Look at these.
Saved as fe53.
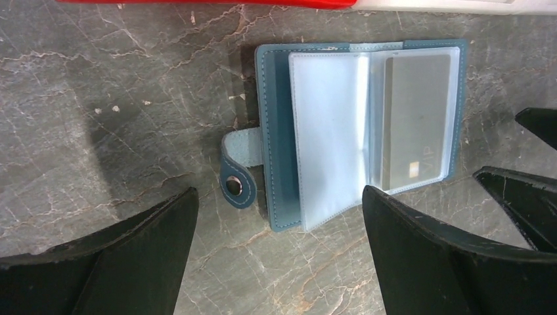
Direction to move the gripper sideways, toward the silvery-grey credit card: right.
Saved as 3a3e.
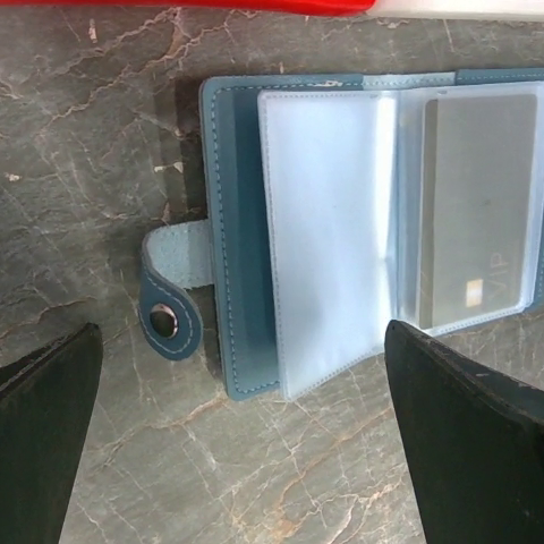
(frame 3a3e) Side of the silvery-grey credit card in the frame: right.
